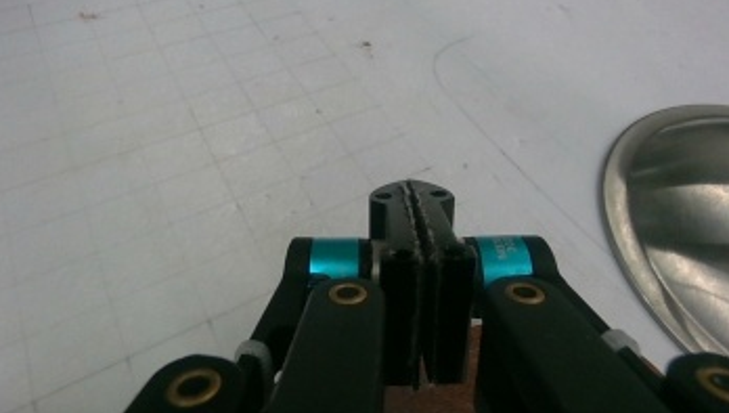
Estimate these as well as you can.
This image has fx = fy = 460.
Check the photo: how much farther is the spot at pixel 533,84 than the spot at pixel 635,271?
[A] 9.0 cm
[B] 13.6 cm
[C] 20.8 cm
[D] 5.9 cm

D

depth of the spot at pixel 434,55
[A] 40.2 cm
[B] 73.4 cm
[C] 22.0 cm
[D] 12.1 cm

C

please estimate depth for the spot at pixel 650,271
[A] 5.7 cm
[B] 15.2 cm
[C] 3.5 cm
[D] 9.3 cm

B

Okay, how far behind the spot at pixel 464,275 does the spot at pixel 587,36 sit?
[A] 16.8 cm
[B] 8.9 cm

A

